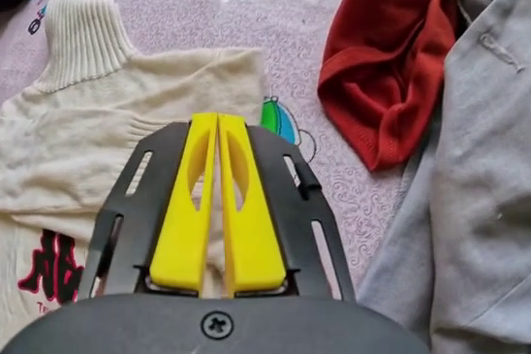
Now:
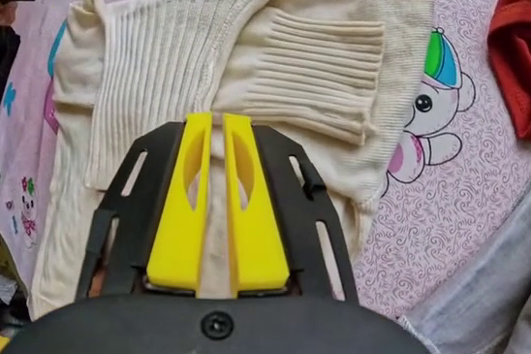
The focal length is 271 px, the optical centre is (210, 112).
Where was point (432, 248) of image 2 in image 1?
hidden
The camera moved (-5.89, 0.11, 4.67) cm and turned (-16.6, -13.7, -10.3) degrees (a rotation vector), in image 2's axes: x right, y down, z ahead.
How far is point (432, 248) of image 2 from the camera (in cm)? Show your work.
Same point in image 1: hidden, so can't triangulate
Depth by eye ≈ 13.8 cm
